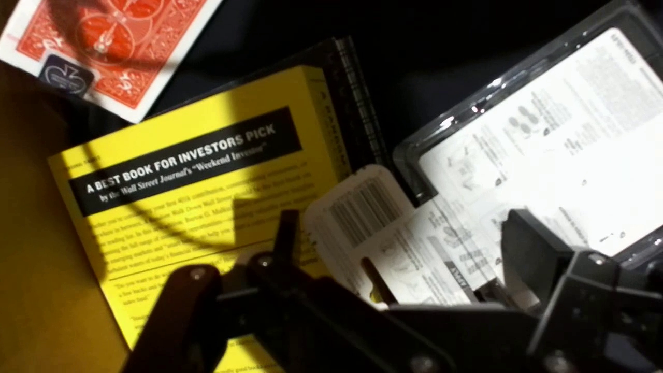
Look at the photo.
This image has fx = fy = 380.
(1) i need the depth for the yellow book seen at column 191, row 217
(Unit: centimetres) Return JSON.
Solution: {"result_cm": 18.3}
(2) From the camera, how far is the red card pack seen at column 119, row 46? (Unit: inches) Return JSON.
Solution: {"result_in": 7.5}
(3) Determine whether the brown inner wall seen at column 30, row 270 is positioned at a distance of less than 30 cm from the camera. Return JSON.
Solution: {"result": true}
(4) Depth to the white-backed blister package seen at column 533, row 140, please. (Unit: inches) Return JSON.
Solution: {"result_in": 6.6}
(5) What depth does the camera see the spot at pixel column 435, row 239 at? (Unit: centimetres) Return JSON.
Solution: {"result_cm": 16.8}
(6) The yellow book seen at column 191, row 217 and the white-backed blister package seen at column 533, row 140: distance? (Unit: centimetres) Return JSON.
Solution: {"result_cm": 16.1}
